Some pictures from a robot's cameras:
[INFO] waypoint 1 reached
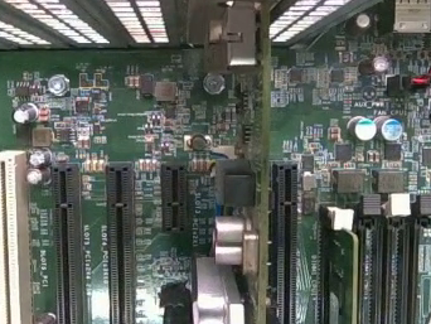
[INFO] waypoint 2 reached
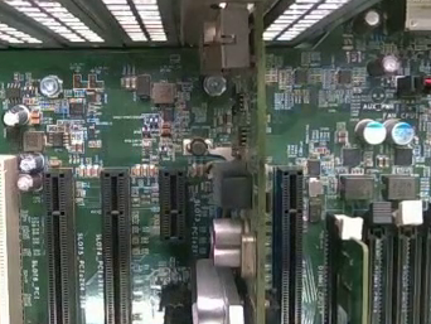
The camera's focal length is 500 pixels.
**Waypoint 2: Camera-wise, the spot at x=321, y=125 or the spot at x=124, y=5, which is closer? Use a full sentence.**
For the spot at x=321, y=125 versus the spot at x=124, y=5, closer to the camera is the spot at x=124, y=5.

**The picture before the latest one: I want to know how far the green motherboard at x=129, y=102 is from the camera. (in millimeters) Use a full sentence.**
In camera coordinates, the green motherboard at x=129, y=102 has a depth of 187 millimeters.

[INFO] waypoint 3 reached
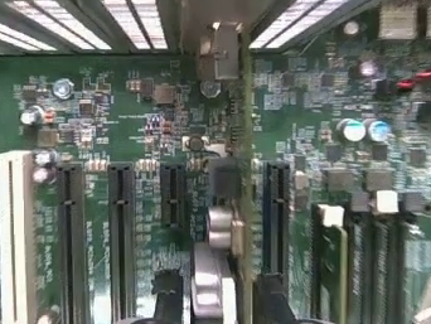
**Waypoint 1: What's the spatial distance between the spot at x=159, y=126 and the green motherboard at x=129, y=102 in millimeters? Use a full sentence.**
The vector from the spot at x=159, y=126 to the green motherboard at x=129, y=102 has a length of 15 millimeters.

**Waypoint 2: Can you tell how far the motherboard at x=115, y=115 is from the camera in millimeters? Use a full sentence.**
The scene depth at the motherboard at x=115, y=115 is 177 millimeters.

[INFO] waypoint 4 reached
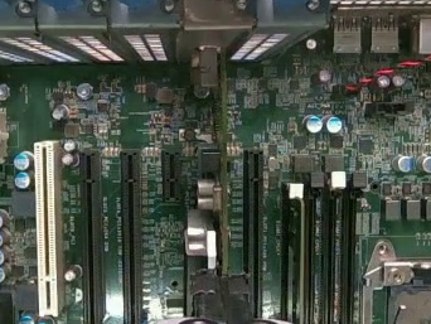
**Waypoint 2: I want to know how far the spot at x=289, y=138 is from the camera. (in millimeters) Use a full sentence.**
The spot at x=289, y=138 has a depth from the camera of 181 millimeters.

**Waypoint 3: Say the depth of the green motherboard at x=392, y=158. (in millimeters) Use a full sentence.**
The camera's distance to the green motherboard at x=392, y=158 comes out to 205 millimeters.

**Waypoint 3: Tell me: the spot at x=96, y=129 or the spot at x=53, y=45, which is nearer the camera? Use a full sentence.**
Looking at the spot at x=96, y=129 and the spot at x=53, y=45, the camera sits closer to the spot at x=53, y=45.

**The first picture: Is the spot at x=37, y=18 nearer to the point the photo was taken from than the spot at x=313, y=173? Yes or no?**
Yes.

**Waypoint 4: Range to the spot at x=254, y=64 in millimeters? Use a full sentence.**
The spot at x=254, y=64 lies at roughly 250 millimeters from the camera.

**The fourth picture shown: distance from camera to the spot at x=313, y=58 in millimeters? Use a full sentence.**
Seen from the camera, the spot at x=313, y=58 lies at a depth of 251 millimeters.

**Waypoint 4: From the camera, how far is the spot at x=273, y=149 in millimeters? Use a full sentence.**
Looking through the camera, the spot at x=273, y=149 is about 254 millimeters away.

